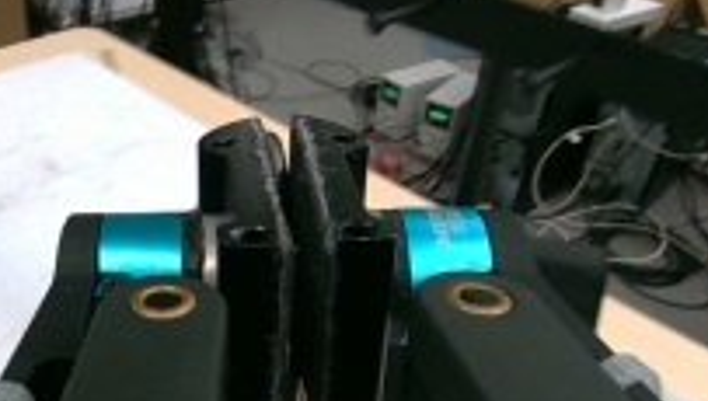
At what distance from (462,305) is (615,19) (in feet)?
5.759

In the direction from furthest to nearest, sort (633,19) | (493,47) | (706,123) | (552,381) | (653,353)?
(633,19)
(653,353)
(493,47)
(706,123)
(552,381)

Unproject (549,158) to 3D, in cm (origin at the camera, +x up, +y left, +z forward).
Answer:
(8.7, -40.0, 170.4)

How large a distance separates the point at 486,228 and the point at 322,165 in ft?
0.073

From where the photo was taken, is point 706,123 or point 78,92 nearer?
point 706,123

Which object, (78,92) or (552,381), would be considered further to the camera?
(78,92)

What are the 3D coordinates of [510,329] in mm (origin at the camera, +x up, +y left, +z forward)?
(-12, -14, 73)

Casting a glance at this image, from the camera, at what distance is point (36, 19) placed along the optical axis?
1.982 m

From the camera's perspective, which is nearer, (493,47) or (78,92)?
(493,47)

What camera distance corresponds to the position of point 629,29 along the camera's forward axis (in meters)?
1.762

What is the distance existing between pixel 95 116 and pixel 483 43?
376 millimetres

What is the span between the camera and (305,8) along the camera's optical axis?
271.1 centimetres

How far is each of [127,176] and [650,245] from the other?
56.59 inches

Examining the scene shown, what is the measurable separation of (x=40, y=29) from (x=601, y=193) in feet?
4.860

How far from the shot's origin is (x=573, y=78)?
11.77 inches

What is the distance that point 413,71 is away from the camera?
1968 mm

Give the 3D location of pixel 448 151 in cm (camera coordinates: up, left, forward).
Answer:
(11.2, -20.8, 183.6)

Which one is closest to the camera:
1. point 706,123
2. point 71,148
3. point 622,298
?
point 706,123

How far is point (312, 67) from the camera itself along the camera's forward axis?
2304mm

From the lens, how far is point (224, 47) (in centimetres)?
231.4

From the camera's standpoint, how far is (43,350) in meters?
0.074

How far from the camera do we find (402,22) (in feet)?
1.072

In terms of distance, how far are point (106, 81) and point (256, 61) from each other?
167.7 cm
